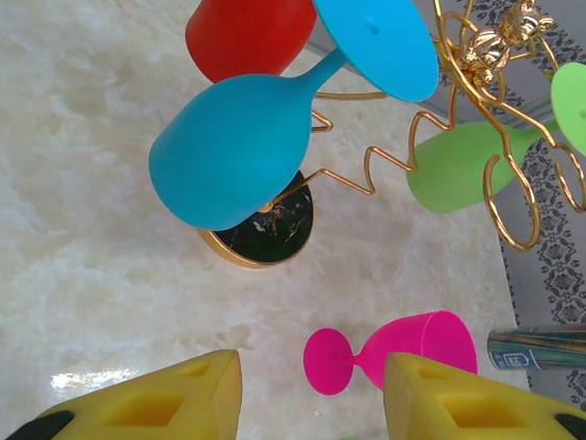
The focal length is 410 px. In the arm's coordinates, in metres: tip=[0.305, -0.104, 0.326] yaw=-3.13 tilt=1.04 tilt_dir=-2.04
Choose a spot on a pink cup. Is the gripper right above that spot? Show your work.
Pink cup: pixel (437, 335)
Going straight down, the gripper lands at: (64, 390)
Error right in the image ≈ 0.281 m
Error up in the image ≈ 0.055 m
Image right, in the arm's axes = (cos(yaw), sin(yaw)) = (cos(-3.13), sin(-3.13)) = (-1.000, -0.012)
Image up, in the arm's axes = (-sin(yaw), cos(yaw)) = (0.012, -1.000)
Move = error right × image right + error up × image up = 0.281 × (-1.000, -0.012) + 0.055 × (0.012, -1.000) = (-0.280, -0.058) m
Target = tip + move = (0.305, -0.104) + (-0.280, -0.058) = (0.025, -0.162) m
Distance to move = √((-0.280)² + (-0.058)²) = 0.286 m
Lined up (within 0.02 m)? 0.286 ≥ 0.02, so no
